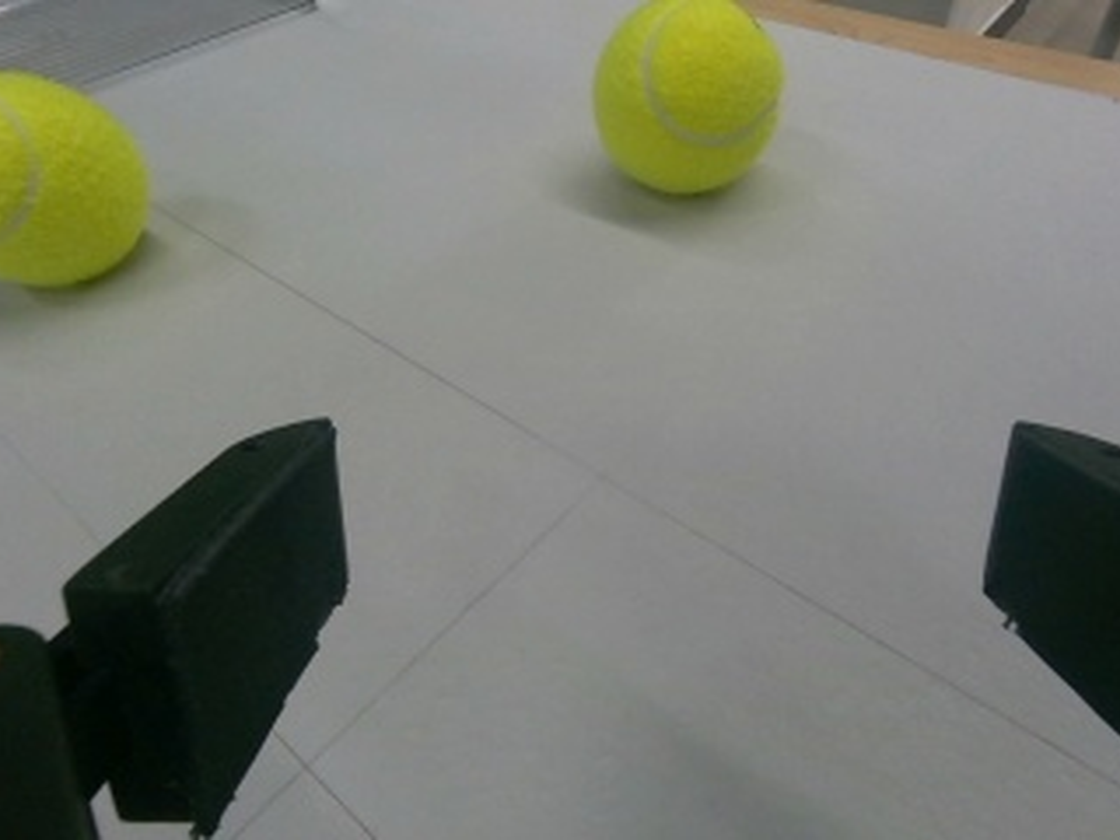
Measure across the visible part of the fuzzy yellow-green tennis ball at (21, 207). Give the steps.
Physical size ≈ 6.3 cm
Edges: (21, 75), (21, 281)
Size in pixels = 281 - 75 = 206 px
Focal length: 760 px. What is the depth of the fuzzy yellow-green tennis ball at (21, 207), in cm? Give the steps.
Depth = focal length · physical size / size in pixels = 760 · 6.3 / 206 = 23.2 cm
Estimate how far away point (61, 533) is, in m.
0.19
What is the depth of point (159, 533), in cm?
6.8
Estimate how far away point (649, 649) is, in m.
0.16
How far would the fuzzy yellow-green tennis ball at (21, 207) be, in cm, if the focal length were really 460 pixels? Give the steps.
Depth = focal length · physical size / size in pixels = 460 · 6.3 / 206 = 14.1 cm
